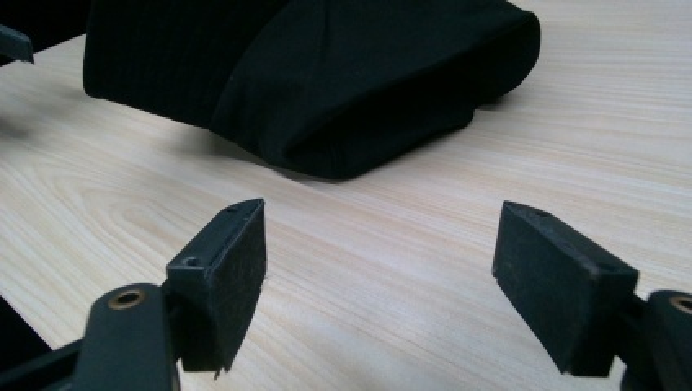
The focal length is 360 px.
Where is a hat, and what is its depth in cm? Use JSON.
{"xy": [327, 80], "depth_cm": 18.0}
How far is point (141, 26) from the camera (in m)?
0.181
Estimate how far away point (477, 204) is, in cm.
18.1
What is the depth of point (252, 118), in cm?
20.7
